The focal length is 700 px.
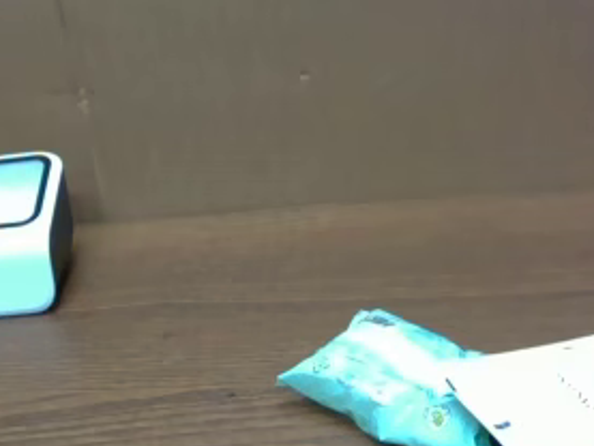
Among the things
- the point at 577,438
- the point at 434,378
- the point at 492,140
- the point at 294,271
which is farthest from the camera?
the point at 492,140

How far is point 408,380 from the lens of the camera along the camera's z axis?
1.172 ft

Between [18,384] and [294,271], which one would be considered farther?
[294,271]

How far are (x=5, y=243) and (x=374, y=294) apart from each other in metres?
0.262

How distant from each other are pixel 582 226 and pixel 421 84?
6.34 inches

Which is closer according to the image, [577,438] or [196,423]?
[577,438]

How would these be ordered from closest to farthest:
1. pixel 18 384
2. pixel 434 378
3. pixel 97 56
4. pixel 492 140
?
1. pixel 434 378
2. pixel 18 384
3. pixel 97 56
4. pixel 492 140

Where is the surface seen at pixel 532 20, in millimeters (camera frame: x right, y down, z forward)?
(174, -154, 576)

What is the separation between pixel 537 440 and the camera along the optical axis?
294 millimetres

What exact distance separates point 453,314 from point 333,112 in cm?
21.4

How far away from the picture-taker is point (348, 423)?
1.231 ft

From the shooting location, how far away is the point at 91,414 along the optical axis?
386 millimetres

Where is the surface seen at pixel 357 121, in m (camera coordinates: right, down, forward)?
(0.047, -0.085, 0.605)

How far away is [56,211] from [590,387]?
369mm

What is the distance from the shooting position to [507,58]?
588 mm

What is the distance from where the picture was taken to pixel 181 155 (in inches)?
24.16

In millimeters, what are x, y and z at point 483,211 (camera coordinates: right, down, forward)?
(146, -9, 602)

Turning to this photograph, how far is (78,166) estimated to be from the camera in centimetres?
61.5

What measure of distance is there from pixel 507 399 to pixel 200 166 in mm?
374

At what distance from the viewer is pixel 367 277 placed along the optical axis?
0.514m

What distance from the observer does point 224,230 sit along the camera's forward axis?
60.1 centimetres

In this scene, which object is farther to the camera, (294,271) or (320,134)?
(320,134)

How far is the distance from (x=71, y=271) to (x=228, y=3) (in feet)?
0.827
